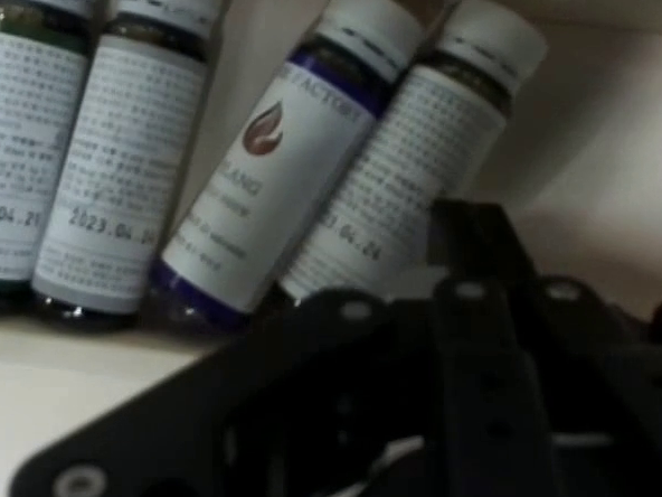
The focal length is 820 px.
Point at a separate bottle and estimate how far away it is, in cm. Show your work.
Pixel: (321, 105)
Edges: (241, 131), (330, 189)
Span in pixels = √((330 - 241)² + (189 - 131)²) = 106 px
Real span ≈ 2.1 cm
Distance = focal length · real span / span in pixels = 820 · 2.1 / 106 = 16.2 cm
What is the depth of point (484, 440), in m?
0.087
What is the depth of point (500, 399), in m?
0.094
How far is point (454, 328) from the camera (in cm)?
11.5
